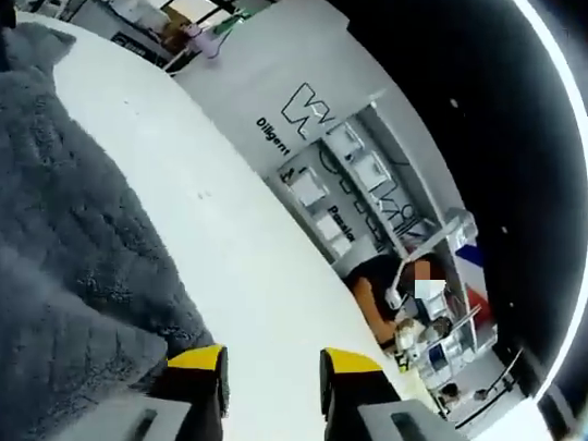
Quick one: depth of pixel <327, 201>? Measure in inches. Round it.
104 inches
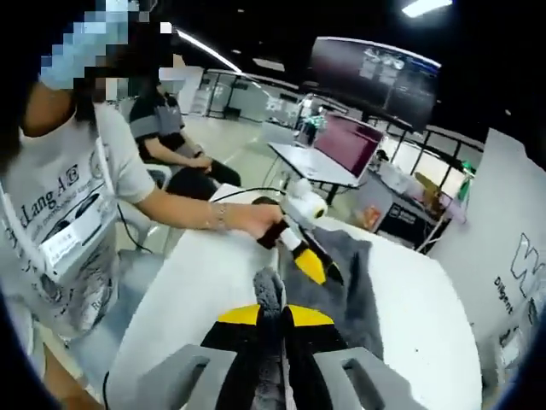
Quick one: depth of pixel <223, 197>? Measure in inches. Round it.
21 inches
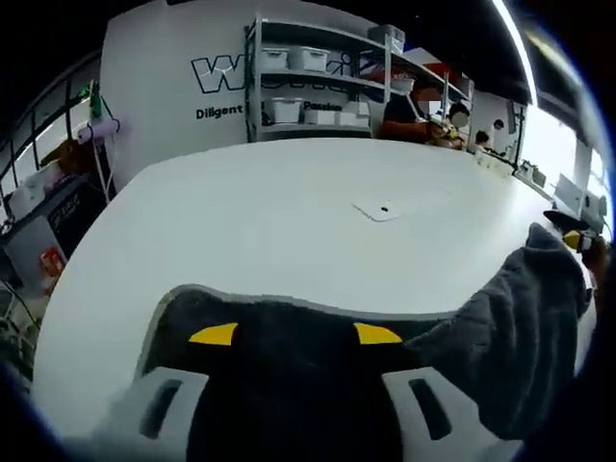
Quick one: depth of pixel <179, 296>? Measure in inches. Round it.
5 inches
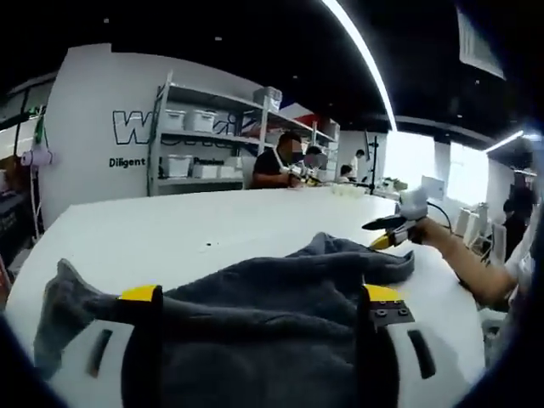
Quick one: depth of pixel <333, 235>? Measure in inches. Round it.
19 inches
